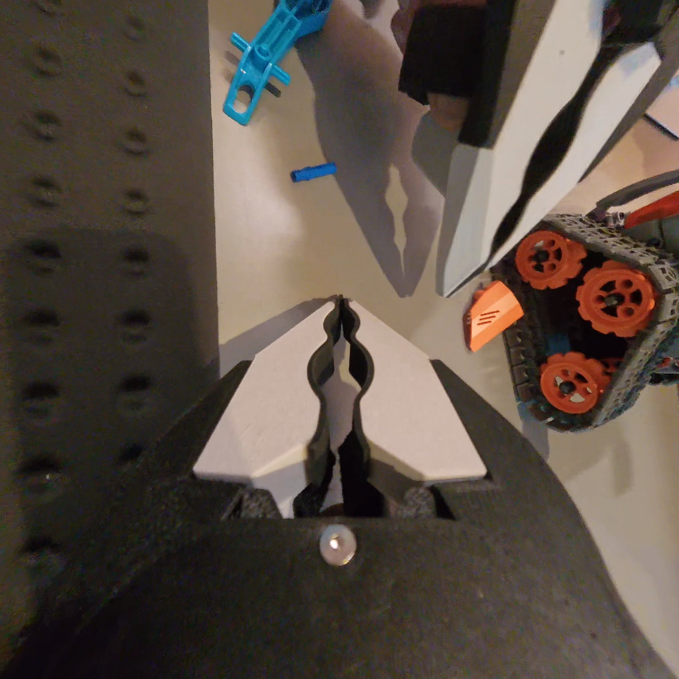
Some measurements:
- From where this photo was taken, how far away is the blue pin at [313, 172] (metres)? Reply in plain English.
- The blue pin at [313, 172] is at a depth of 0.149m.
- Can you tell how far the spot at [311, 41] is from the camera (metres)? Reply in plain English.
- The spot at [311, 41] lies at roughly 0.160m from the camera.
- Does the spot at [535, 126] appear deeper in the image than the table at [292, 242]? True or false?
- False.
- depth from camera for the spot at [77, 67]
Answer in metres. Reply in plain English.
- Measured from the camera, the spot at [77, 67] is 0.101m away.
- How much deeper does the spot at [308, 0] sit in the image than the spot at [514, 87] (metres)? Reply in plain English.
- The front-to-back separation from the spot at [514, 87] back to the spot at [308, 0] is 0.065m.
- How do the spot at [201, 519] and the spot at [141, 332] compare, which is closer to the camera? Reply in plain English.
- In this photo, of the spot at [201, 519] and the spot at [141, 332], the one closer to the camera is the spot at [201, 519].
